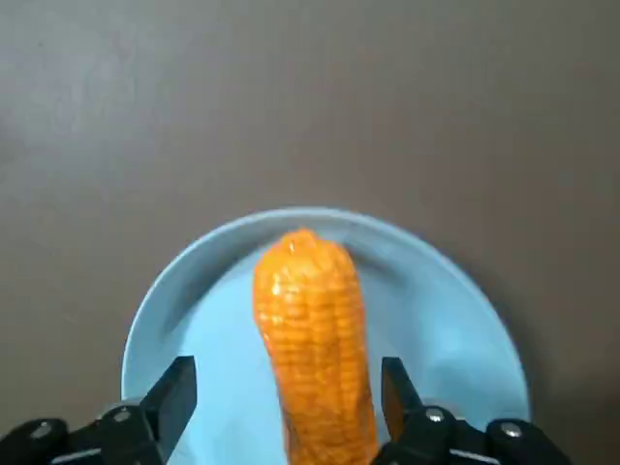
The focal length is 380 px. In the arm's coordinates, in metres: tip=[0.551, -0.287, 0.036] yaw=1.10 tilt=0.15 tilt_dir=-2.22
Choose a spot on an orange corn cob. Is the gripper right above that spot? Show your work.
Orange corn cob: pixel (308, 304)
Where the gripper would land: (290, 365)
Offset right in the image ≈ 0.011 m
Offset up in the image ≈ 0.031 m
Image right, in the arm's axes = (cos(yaw), sin(yaw)) = (cos(1.10), sin(1.10)) = (0.454, 0.891)
Image up, in the arm's axes = (-sin(yaw), cos(yaw)) = (-0.891, 0.454)
Move = offset right × image right + offset up × image up = 0.011 × (0.454, 0.891) + 0.031 × (-0.891, 0.454) = (-0.023, 0.024) m
Goal = tip + move = (0.551, -0.287) + (-0.023, 0.024) = (0.528, -0.263) m
Distance to move = √((-0.023)² + 0.024²) = 0.033 m
Lined up (within 0.02 m)? 0.033 ≥ 0.02, so no
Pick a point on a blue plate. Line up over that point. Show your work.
Blue plate: pixel (429, 317)
Where the gripper would land: (290, 365)
Offset right in the image ≈ 0.058 m
Offset up in the image ≈ 0.015 m
Image right, in the arm's axes = (cos(yaw), sin(yaw)) = (cos(1.10), sin(1.10)) = (0.454, 0.891)
Image up, in the arm's axes = (-sin(yaw), cos(yaw)) = (-0.891, 0.454)
Move = offset right × image right + offset up × image up = 0.058 × (0.454, 0.891) + 0.015 × (-0.891, 0.454) = (0.013, 0.058) m
Goal = tip + move = (0.551, -0.287) + (0.013, 0.058) = (0.564, -0.229) m
Distance to move = √(0.013² + 0.058²) = 0.059 m
Lined up before the move (within 0.02 m)? 0.059 ≥ 0.02, so no
